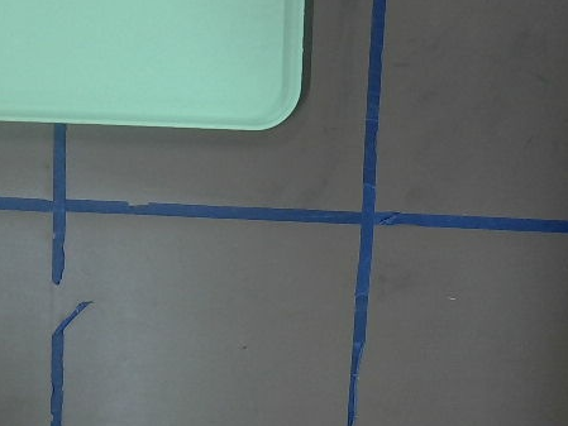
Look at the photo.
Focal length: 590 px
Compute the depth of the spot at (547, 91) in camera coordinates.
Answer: 459 millimeters
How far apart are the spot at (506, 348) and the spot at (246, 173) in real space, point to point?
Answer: 251 millimeters
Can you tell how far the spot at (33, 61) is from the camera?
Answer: 453 millimeters
